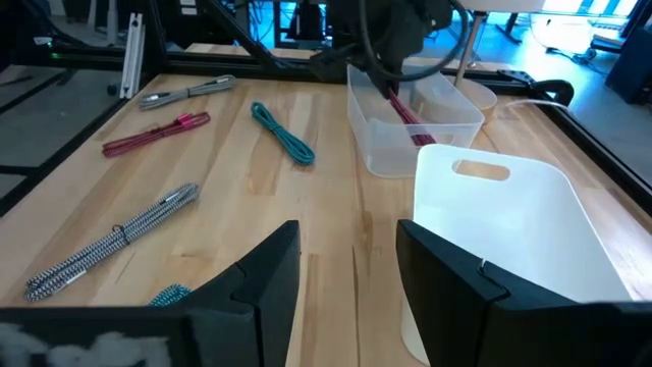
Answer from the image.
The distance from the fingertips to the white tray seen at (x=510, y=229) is 31.5 centimetres.
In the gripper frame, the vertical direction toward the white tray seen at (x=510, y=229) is down.
